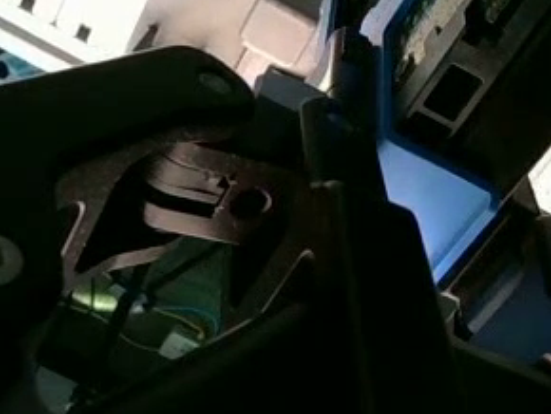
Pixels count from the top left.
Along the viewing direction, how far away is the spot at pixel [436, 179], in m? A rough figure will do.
0.13 m
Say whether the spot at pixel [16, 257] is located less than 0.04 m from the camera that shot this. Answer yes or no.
No
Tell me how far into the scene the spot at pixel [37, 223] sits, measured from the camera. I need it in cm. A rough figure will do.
8 cm
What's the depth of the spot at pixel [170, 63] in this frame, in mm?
107 mm
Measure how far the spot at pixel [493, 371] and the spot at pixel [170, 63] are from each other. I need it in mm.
60 mm
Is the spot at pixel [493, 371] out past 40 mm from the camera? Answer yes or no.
Yes
